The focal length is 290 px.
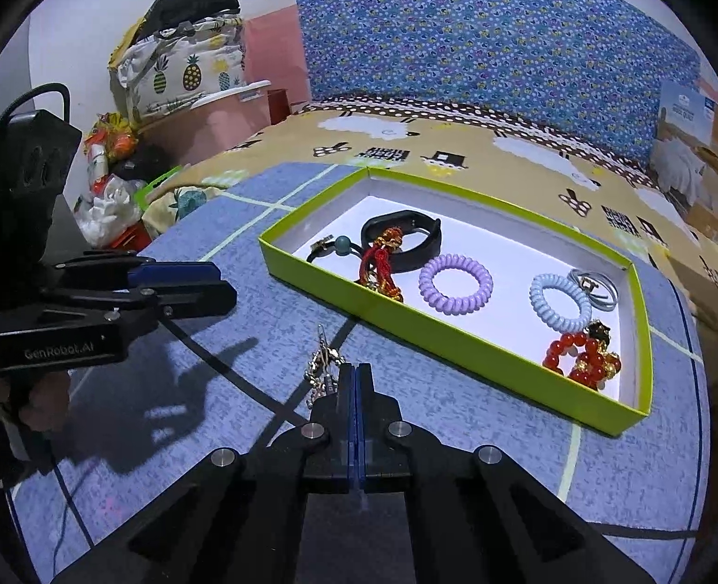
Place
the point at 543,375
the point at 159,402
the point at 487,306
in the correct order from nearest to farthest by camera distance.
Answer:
1. the point at 543,375
2. the point at 159,402
3. the point at 487,306

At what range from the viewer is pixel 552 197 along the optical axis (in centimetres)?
45.7

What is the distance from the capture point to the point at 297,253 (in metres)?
0.232

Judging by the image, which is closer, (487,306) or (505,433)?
(505,433)

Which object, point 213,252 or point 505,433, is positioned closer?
point 505,433

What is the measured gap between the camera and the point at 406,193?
27.3cm

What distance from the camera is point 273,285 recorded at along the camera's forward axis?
0.683 ft

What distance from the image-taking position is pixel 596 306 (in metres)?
0.171

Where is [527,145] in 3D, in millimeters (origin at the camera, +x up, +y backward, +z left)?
(469, -716, -538)

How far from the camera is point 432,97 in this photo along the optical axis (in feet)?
3.372

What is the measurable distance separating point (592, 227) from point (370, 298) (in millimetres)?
483

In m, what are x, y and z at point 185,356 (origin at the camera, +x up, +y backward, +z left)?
(-0.043, -0.164, 0.116)

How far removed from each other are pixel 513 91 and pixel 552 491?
1.323 meters

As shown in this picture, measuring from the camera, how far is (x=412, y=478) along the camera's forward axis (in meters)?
0.061

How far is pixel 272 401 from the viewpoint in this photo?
0.470 feet

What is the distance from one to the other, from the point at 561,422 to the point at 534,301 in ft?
0.287

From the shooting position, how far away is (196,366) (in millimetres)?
159

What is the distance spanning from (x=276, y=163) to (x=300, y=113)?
645 millimetres

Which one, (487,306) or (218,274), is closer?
(218,274)

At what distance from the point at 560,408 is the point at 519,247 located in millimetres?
150

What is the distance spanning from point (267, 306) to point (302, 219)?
0.081m

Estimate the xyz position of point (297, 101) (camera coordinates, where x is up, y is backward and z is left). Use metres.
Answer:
(0.997, -1.238, 0.311)

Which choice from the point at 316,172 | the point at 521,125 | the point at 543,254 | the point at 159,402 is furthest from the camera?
the point at 521,125
